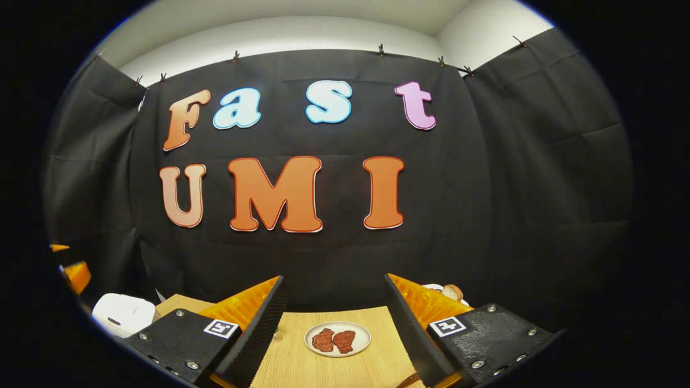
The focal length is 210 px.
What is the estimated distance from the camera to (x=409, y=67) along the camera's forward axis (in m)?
0.83

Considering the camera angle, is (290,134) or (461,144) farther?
(461,144)

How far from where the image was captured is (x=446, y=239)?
800 millimetres

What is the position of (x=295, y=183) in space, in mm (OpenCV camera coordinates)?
(-180, -43, 725)

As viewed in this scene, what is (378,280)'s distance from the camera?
0.76 metres

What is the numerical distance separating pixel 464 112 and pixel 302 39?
3.386 ft

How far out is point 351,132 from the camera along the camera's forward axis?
29.98 inches

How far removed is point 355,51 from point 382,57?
0.487ft

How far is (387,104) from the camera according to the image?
2.605ft

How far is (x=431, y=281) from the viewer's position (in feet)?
2.60

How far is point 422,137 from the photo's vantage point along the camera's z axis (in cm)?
81.0

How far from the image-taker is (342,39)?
86.2 cm

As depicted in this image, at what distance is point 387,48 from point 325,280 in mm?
1449

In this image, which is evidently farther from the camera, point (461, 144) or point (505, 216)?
point (461, 144)

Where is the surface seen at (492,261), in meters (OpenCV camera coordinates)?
(0.710, 0.368, 0.719)

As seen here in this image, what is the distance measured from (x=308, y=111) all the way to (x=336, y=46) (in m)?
0.59

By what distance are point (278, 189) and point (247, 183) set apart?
0.13 meters

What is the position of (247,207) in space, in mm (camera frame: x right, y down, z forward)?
(-368, 60, 700)

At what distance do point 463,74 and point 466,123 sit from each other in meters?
0.46

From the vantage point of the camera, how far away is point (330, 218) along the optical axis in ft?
2.43
